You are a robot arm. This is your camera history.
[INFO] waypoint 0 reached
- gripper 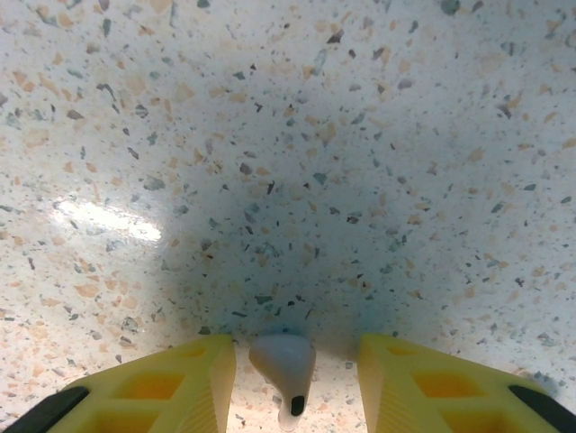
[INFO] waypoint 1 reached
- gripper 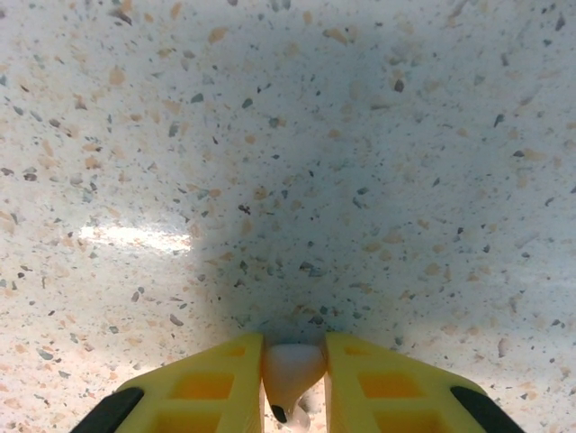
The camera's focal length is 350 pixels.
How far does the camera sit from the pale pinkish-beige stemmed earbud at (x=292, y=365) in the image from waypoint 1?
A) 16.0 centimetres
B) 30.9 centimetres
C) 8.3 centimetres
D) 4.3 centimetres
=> C
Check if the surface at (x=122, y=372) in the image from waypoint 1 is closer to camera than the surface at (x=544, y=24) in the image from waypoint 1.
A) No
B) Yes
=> A
